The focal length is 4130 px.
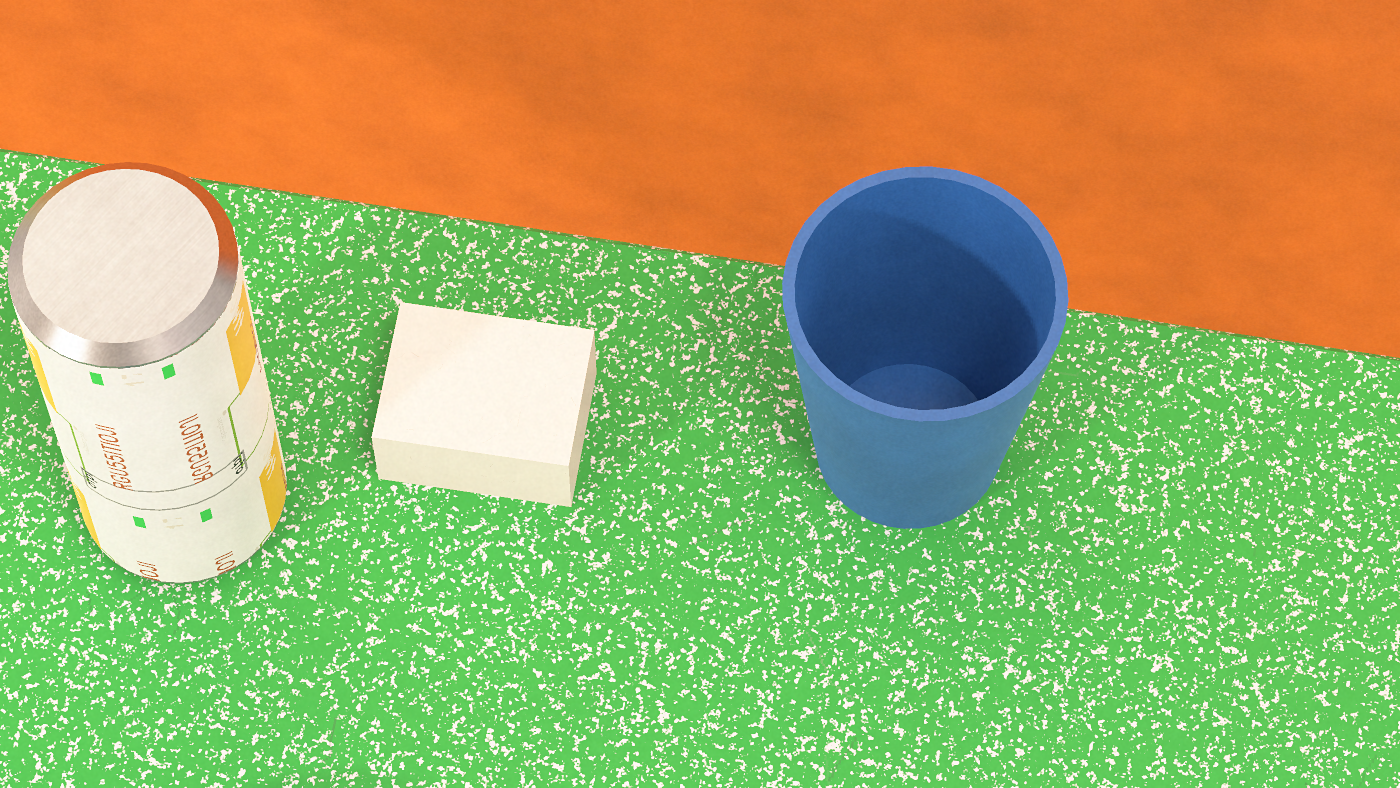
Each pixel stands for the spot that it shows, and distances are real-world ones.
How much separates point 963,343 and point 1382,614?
12.7 centimetres

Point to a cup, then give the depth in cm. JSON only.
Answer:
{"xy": [920, 336], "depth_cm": 106.7}

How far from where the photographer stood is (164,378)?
94.7 cm

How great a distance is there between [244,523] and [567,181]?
496 mm

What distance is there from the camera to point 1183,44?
53.43 inches

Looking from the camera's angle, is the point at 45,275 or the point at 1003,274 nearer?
the point at 45,275

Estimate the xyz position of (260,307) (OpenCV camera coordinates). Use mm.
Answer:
(-116, -23, 1090)

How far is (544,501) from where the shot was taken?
1064 mm

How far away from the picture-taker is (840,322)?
1.047 meters

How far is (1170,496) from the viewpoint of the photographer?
1.067m

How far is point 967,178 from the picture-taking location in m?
1.008

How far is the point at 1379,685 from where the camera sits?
3.425 feet

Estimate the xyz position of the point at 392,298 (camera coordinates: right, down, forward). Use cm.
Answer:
(-8.1, -2.5, 109.1)

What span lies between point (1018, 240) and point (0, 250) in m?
0.277

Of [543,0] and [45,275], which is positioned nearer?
[45,275]

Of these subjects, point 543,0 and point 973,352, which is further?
point 543,0

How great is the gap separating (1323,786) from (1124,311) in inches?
20.36

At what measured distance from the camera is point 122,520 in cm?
102.0
